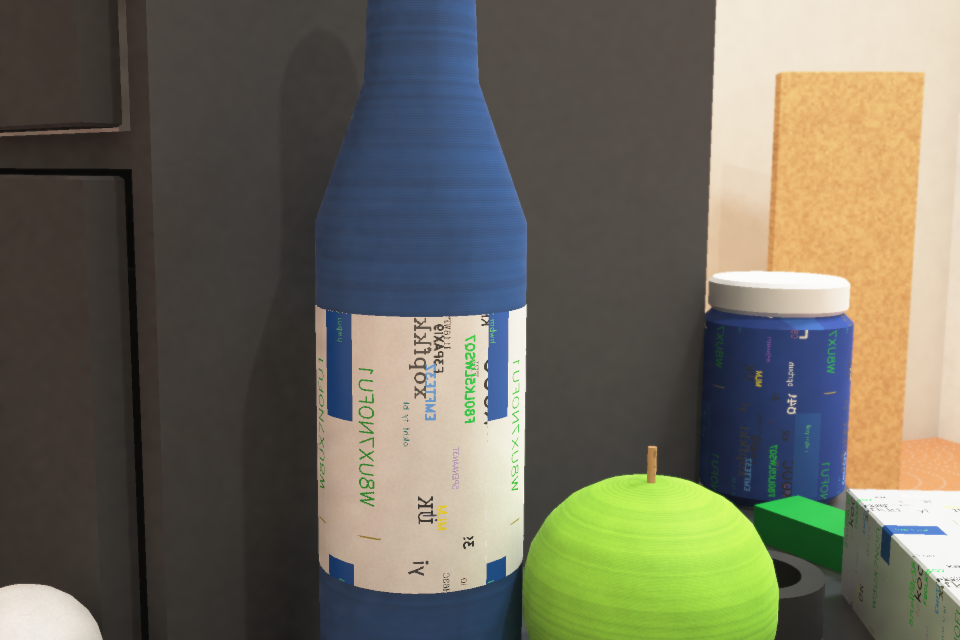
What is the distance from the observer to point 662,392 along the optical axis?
0.479 meters

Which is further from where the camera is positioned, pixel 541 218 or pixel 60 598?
pixel 541 218

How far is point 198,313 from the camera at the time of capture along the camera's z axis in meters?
0.298

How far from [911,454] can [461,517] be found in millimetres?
3676

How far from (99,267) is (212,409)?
5.0 cm

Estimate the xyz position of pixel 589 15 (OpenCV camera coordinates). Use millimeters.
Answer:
(42, -118, 414)

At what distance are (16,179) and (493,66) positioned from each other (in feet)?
0.531

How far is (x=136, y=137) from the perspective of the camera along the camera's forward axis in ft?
0.942

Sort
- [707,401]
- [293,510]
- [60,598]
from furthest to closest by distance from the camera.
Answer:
1. [707,401]
2. [293,510]
3. [60,598]

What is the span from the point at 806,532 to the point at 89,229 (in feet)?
0.965

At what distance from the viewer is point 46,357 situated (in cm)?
31.1

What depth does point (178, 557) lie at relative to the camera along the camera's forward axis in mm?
301

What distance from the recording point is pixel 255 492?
31.9 centimetres

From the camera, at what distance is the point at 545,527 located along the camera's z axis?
30.1 cm

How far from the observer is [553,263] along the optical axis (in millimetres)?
413

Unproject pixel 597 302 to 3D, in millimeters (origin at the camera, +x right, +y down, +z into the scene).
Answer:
(48, -7, 436)

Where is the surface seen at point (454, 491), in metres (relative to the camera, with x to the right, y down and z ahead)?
(-0.007, 0.046, 0.285)

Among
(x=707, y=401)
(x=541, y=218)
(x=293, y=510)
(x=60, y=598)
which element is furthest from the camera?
(x=707, y=401)

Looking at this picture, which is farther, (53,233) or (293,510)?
(293,510)

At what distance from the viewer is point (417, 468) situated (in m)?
0.283

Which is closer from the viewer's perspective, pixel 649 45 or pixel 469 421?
pixel 469 421

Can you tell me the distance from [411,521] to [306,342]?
0.073m

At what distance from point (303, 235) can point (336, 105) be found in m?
0.041
